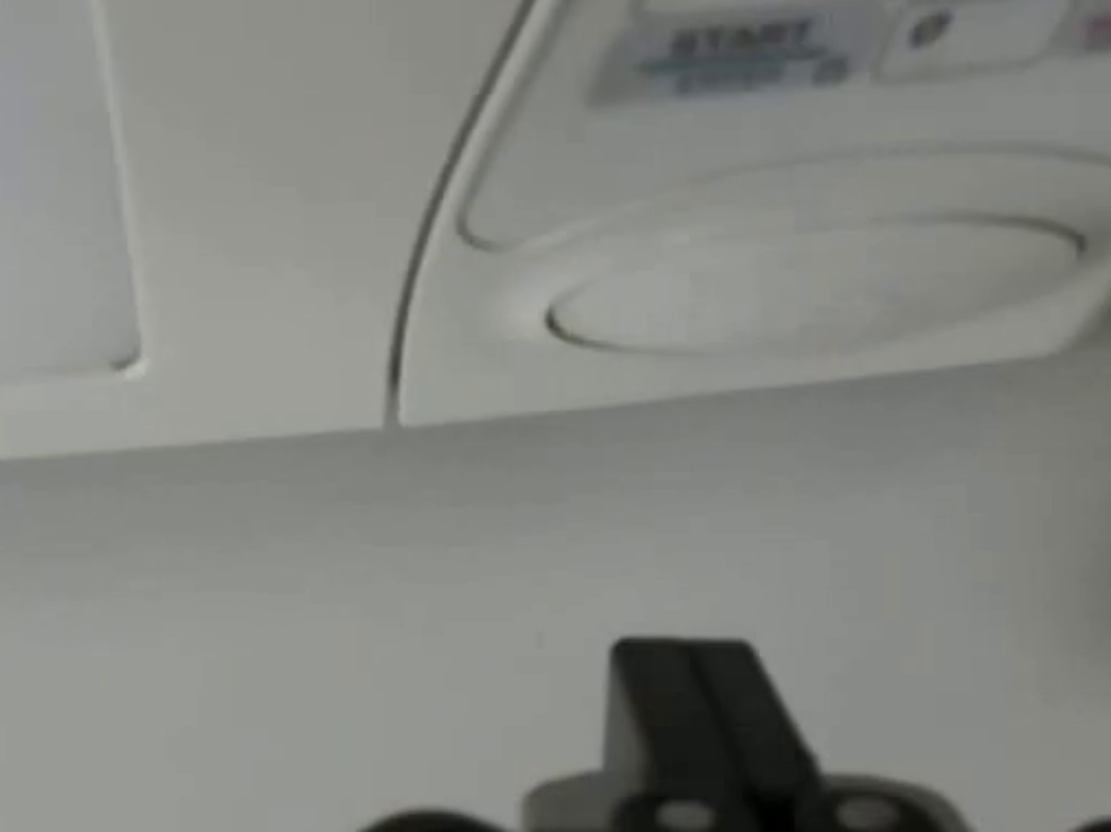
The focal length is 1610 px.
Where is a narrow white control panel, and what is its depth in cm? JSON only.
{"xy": [923, 23], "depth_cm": 15.1}
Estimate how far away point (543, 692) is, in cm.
22.4
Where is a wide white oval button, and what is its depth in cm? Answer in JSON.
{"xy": [824, 284], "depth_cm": 18.7}
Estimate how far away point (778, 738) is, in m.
0.144
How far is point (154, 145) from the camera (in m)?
0.153
